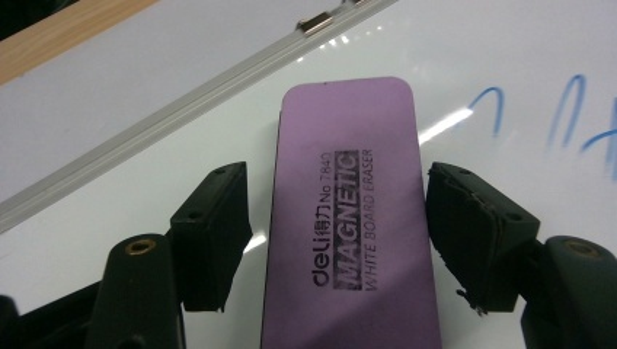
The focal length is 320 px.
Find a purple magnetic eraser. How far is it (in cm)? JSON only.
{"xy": [349, 282], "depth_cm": 8.3}
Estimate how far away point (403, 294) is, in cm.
8.1
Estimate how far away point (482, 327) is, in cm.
10.6
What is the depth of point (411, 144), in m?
0.096
